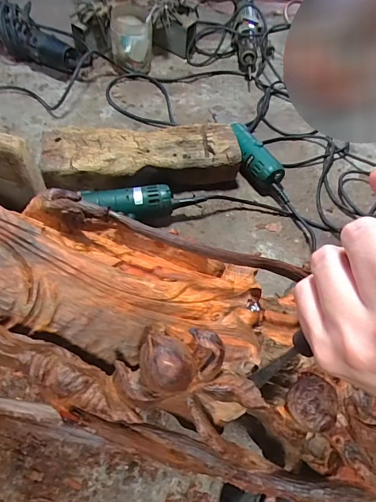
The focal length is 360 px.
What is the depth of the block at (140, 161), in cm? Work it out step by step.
Endpoints: (39, 163), (241, 156)
Actual size ≈ 35.5 cm
Apparent size = √((241 - 39)² + (163 - 156)²) = 202 px
Depth = focal length · actual size / apparent size = 360 · 35.5 / 202 = 63.3 cm
